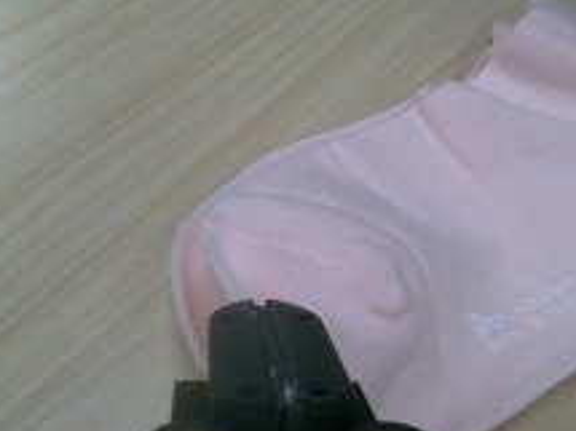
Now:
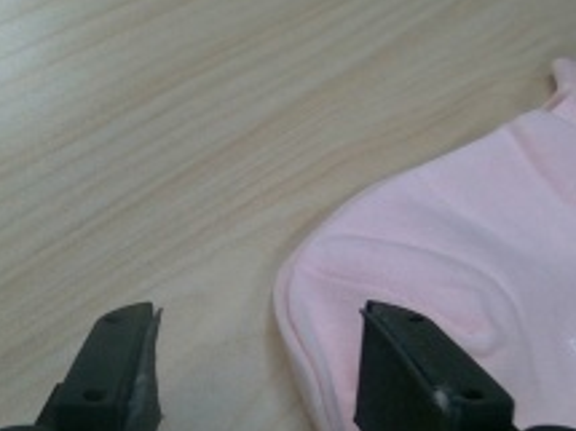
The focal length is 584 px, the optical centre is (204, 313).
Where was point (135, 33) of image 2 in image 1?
[9, 116]
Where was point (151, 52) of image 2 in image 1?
[27, 137]
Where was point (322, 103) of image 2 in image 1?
[215, 173]
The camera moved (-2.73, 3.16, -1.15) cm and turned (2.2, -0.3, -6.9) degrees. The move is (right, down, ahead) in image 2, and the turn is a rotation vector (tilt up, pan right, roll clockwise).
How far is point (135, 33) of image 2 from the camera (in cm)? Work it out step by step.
In image 1: (9, 116)
Lens distortion: small
With the camera's turn undone = (9, 116) rotated by (-2.2, 0.3, 6.9) degrees = (38, 120)
Disparity in x = 38 - 135 = -97 px
Pixels from centre = 38 - 204 = -166 px
Depth = (focal length * move right - pixels from centre * move ahead) / disparity = (584 * (-2.73) - (-166) * (-1.15)) / (-97) = (-1594.32 - 190.9) / (-97) = -1785.22 / (-97) = 18.4 cm
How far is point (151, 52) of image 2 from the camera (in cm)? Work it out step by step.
In image 1: (27, 137)
Lens distortion: small
With the camera's turn undone = (27, 137) rotated by (-2.2, 0.3, 6.9) degrees = (53, 142)
Disparity in x = 53 - 151 = -98 px
Pixels from centre = 53 - 204 = -151 px
Depth = (focal length * move right - pixels from centre * move ahead) / disparity = (584 * (-2.73) - (-151) * (-1.15)) / (-98) = (-1594.32 - 173.65) / (-98) = -1767.97 / (-98) = 18.0 cm
